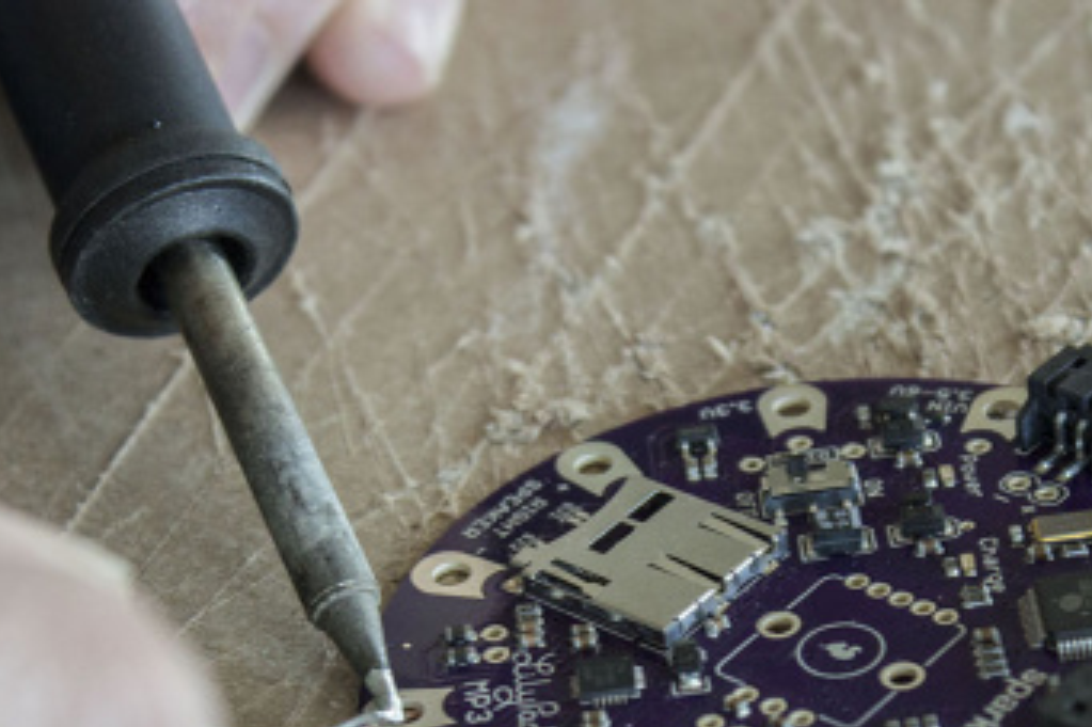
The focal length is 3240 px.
1. i need the depth for the metal shaft of soldering iron at pixel (280,459)
(in cm) Round it.
~21 cm
